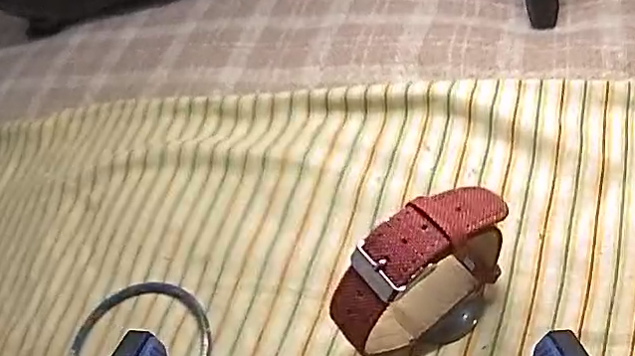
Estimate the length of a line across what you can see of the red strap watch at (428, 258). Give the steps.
True size ≈ 6.3 cm
Opposite edges: (338, 327), (504, 202)
Apparent size = sqrt((504 - 338)^2 + (327 - 202)^2) = 208 px
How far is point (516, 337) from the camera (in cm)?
19.7
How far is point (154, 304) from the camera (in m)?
0.245
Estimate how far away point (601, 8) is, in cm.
27.3
